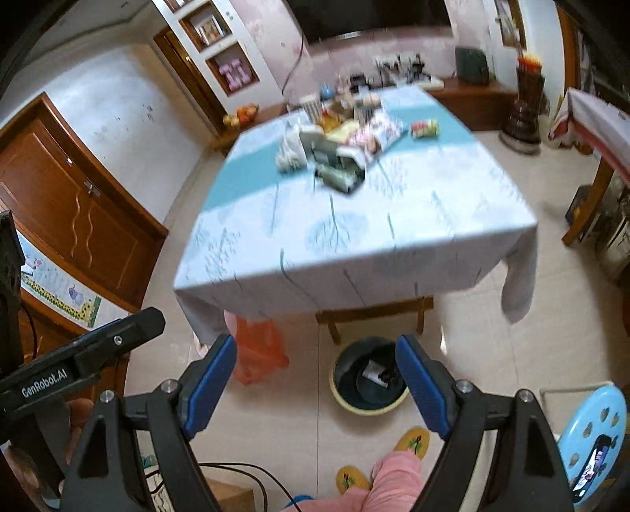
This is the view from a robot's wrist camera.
[request] Using depth, how far is pixel (249, 256) from the bin near (368, 387)?
A) 67 cm B) 123 cm
[reply] A
[request] I want to know how far the bin near (368, 387) is from the camera.
A) 227 cm B) 79 cm C) 134 cm D) 46 cm
[reply] B
[request] Say whether pixel (249, 256) sits closer to the lens than pixel (512, 345) does.
A) Yes B) No
[reply] A
[request] Which one is deeper in the image, pixel (342, 237) or pixel (310, 84)?
A) pixel (342, 237) B) pixel (310, 84)
[reply] B
[request] Estimate the distance between the camera and pixel (166, 243).
A) 193 cm B) 408 cm
[reply] A
[request] Is pixel (288, 138) more remote from the camera than pixel (125, 389)?
A) No B) Yes
[reply] A
[request] What's the spatial distance between pixel (342, 237) and pixel (125, 389)?
A) 335 cm B) 118 cm C) 199 cm
[reply] C
[request] Checking: how far is pixel (288, 138) from pixel (512, 345)?
A) 316 cm B) 100 cm C) 177 cm D) 56 cm
[reply] B
